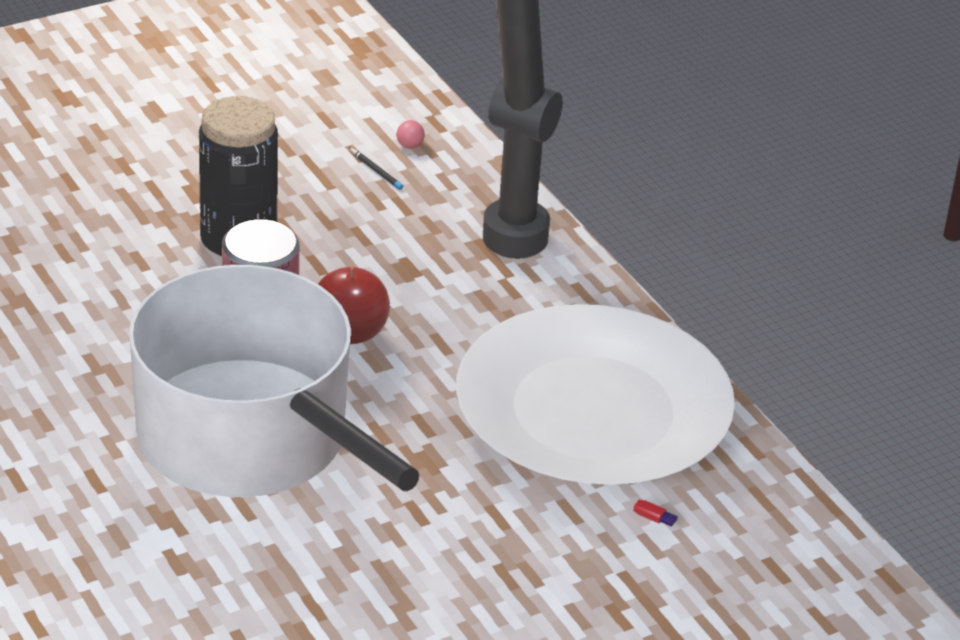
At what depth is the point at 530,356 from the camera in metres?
2.530

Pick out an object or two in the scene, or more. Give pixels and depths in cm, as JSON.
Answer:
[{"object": "ball", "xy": [410, 134], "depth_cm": 278.8}, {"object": "plug", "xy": [654, 512], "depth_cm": 236.2}]

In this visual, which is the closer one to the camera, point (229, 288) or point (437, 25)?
point (229, 288)

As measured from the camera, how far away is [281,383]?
8.150 ft

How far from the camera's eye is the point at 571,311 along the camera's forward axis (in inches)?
101.04

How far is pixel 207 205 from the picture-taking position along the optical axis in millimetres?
2605

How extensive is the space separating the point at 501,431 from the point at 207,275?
311 mm

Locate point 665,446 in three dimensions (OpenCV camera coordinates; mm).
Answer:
(174, 118, 2438)

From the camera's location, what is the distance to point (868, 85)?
437.3 centimetres

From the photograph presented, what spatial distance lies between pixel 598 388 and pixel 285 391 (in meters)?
0.300

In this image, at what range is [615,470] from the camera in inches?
94.54

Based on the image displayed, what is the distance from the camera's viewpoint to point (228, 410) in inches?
90.30

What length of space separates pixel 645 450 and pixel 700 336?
1.394 meters

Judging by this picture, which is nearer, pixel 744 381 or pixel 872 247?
pixel 744 381

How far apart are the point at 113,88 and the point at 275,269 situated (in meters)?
0.521

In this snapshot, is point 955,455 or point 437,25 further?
point 437,25

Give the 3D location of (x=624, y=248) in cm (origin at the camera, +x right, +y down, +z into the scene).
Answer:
(22.1, -10.9, 397.6)

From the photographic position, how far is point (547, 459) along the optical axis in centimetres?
240.9
